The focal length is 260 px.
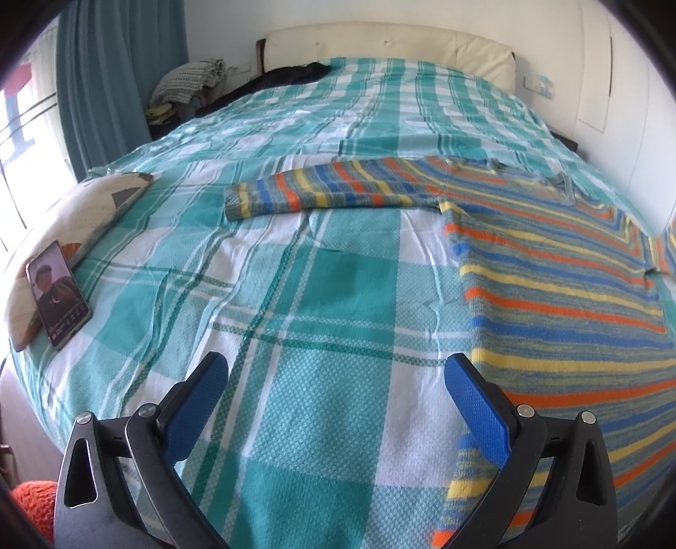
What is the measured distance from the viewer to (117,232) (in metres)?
0.291

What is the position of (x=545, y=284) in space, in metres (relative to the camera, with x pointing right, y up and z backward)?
(0.199, -0.003, -0.185)

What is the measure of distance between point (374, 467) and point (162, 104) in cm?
228.2

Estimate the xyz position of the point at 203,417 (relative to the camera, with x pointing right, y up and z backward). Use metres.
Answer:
(-0.047, -0.049, -0.076)

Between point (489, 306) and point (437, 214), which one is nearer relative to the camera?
point (489, 306)

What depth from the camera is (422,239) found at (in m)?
0.231

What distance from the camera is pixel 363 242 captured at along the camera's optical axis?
9.06 inches

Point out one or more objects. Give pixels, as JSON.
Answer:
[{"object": "striped sweater", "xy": [562, 287]}, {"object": "pillow", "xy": [68, 224]}, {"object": "phone", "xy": [57, 293]}]

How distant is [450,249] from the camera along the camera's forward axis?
8.76 inches

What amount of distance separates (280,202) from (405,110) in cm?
78.6

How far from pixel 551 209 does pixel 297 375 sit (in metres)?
0.392

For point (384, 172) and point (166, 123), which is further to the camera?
point (166, 123)

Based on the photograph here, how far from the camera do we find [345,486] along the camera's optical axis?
0.337ft

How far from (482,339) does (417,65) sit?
61.47 inches

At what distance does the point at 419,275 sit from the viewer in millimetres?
202

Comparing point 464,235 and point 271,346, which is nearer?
point 271,346

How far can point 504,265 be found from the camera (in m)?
0.202

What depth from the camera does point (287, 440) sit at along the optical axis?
121mm
